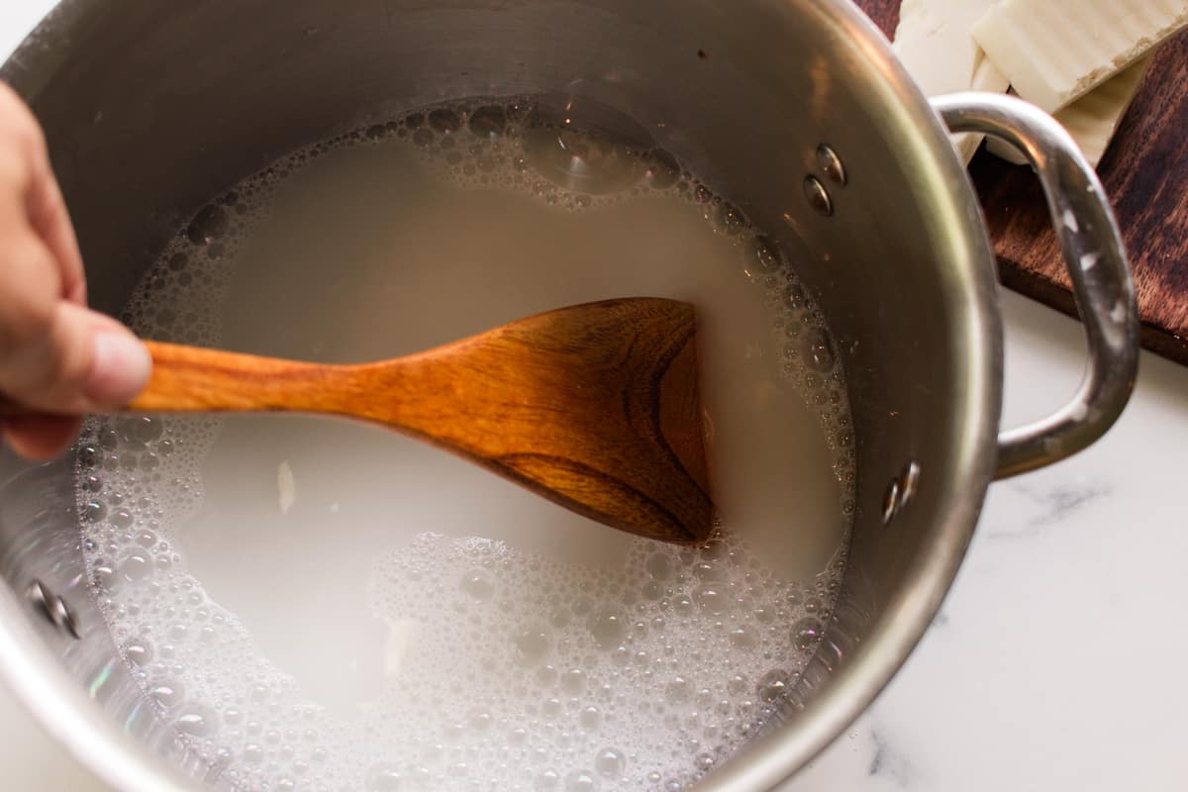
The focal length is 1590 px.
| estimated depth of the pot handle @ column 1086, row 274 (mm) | 383 |
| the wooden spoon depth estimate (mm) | 432 |
